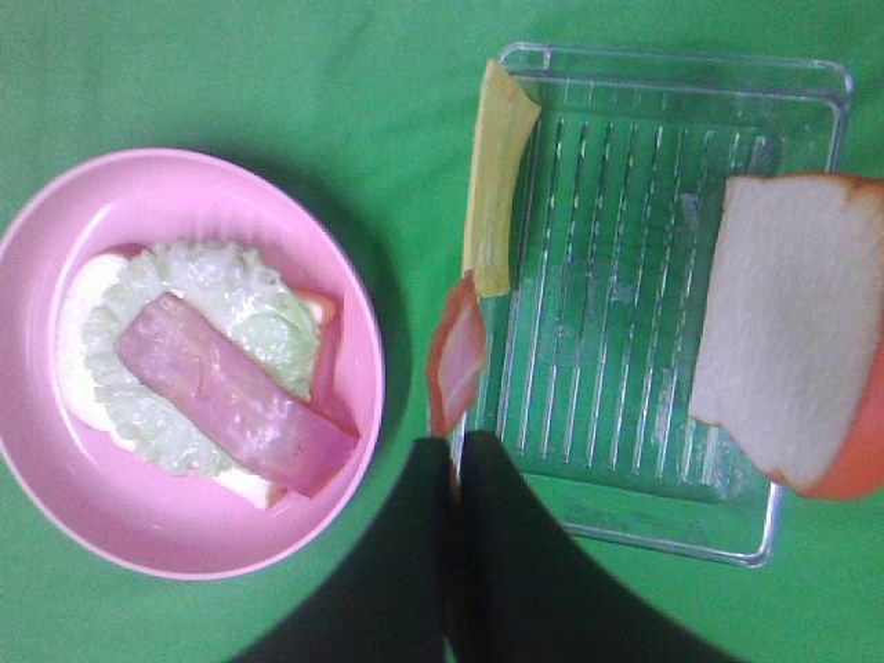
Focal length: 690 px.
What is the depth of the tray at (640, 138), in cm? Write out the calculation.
True size ≈ 22.3 cm
Edges: (598, 538), (679, 55)
Size in pixels = √((679 - 598)² + (538 - 55)²) = 490 px
Depth = focal length × true size / size in pixels = 690 × 22.3 / 490 = 31.4 cm
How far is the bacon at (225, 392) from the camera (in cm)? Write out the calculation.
True size ≈ 12.2 cm
Edges: (134, 321), (332, 476)
Size in pixels = √((332 - 134)² + (476 - 321)²) = 251 px
Depth = focal length × true size / size in pixels = 690 × 12.2 / 251 = 33.5 cm
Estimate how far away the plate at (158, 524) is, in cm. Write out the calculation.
True size ≈ 20.7 cm
Edges: (191, 152), (191, 578)
Size in pixels = 578 - 152 = 426 px
Depth = focal length × true size / size in pixels = 690 × 20.7 / 426 = 33.5 cm
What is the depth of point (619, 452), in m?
0.335
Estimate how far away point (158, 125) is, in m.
0.355
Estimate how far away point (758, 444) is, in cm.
24.3
